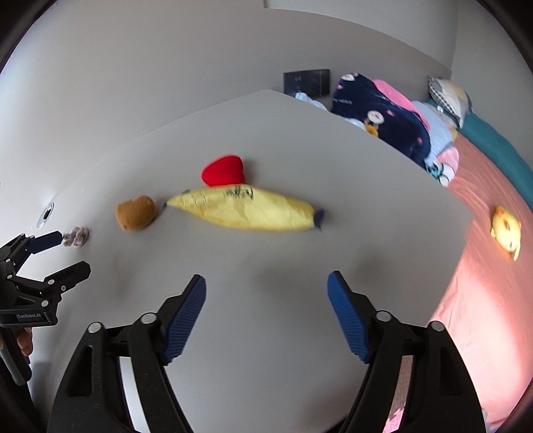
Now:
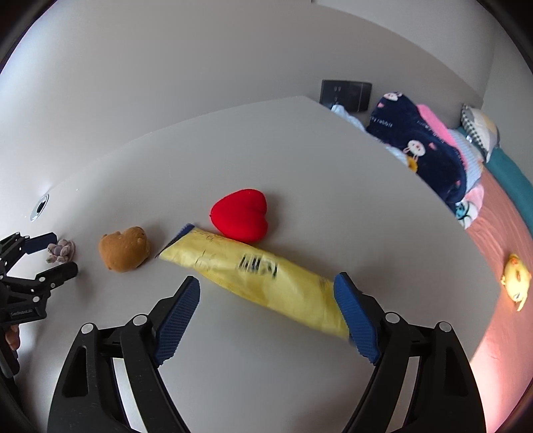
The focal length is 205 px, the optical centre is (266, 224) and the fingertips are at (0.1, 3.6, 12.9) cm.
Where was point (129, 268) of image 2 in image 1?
[141, 225]
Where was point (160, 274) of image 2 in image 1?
[166, 225]
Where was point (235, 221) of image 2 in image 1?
[220, 175]
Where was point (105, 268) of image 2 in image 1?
[121, 231]
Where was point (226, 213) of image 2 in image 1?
[214, 171]
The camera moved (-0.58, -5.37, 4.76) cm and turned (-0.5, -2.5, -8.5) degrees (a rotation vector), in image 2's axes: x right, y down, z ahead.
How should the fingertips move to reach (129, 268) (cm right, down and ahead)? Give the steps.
Same point in image 1: (141, 225)
Lens distortion: too large to triangulate
Depth by eye ≈ 13.5 cm
Right of the camera ≈ -11.0 cm
Down from the camera ≈ 3.6 cm
From the fingertips = (right, down, depth) - fingertips = (-11.0, 3.6, 13.5) - (0.1, 3.6, 12.9) = (-11.1, 0.0, 0.6) cm
Between the fingers? no
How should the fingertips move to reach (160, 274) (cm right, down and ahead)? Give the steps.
Same point in image 1: (166, 225)
Lens distortion: too large to triangulate
Depth by eye ≈ 14.5 cm
Right of the camera ≈ -8.5 cm
Down from the camera ≈ 4.0 cm
From the fingertips = (right, down, depth) - fingertips = (-8.5, 4.0, 14.5) - (0.1, 3.6, 12.9) = (-8.6, 0.4, 1.6) cm
Between the fingers? no
